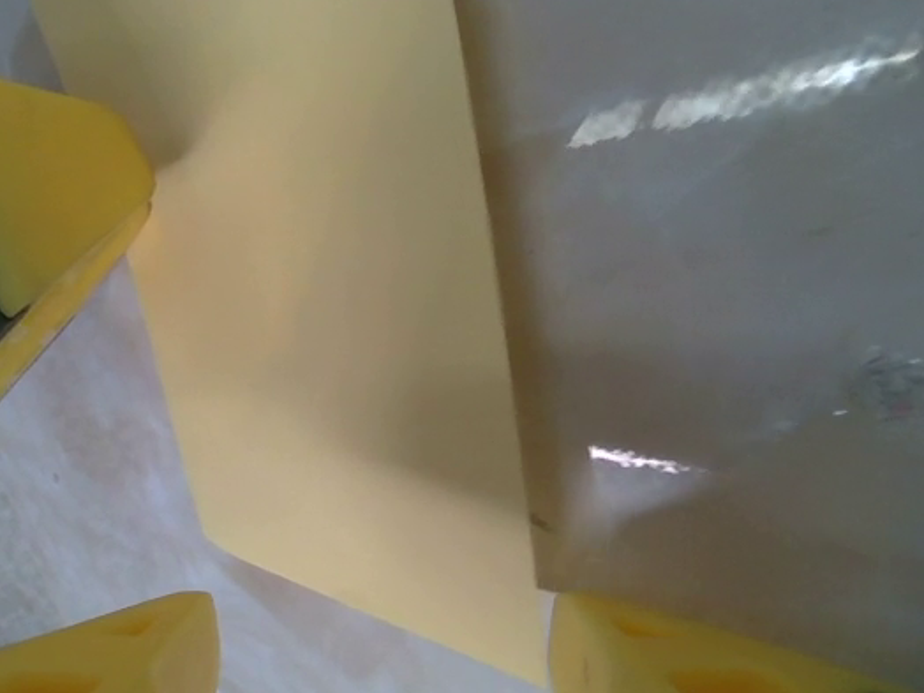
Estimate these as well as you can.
**Question:** What's the along-axis gap between the gripper tips and the paper at pixel 328,337? Give it in centimetres.
**Answer:** 3.7

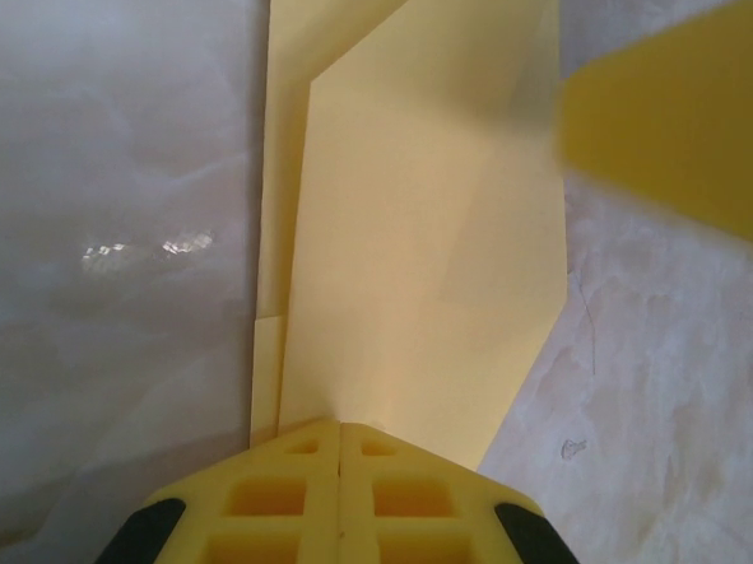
**Question:** What's the along-axis gap between the gripper tips and the paper at pixel 422,237? Give it in centimetres.
**Answer:** 3.0

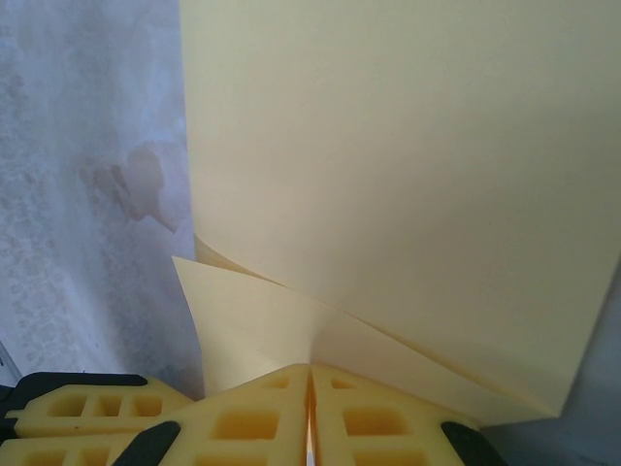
**Question:** What's the along-axis gap between the gripper tips and the paper at pixel 262,320? Give it in centimetres.
**Answer:** 1.3

